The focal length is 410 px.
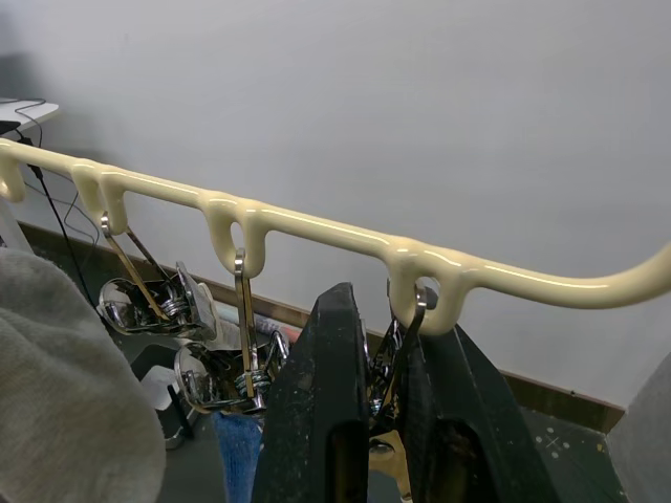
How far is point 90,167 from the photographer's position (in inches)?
3.95

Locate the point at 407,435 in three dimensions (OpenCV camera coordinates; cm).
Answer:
(1.3, 3.4, 7.5)

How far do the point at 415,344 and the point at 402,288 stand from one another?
11mm

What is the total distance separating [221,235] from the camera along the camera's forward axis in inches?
3.65

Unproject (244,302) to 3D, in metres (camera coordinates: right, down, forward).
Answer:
(-0.027, 0.016, 0.120)

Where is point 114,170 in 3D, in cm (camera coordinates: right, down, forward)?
(-5.5, -2.0, 10.0)

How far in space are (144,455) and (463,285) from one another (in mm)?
140

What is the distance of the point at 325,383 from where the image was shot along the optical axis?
0.212 ft

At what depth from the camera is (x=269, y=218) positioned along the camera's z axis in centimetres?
8.4

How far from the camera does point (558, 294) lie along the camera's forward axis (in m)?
0.065

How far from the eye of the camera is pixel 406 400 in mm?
77

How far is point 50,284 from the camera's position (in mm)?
155

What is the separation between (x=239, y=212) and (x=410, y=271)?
3.8cm

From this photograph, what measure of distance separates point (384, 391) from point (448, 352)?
0.063ft

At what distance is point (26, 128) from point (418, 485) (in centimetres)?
113.4

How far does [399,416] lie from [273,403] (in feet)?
0.094

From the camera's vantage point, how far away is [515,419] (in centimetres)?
6.2

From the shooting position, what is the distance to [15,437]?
0.378 ft
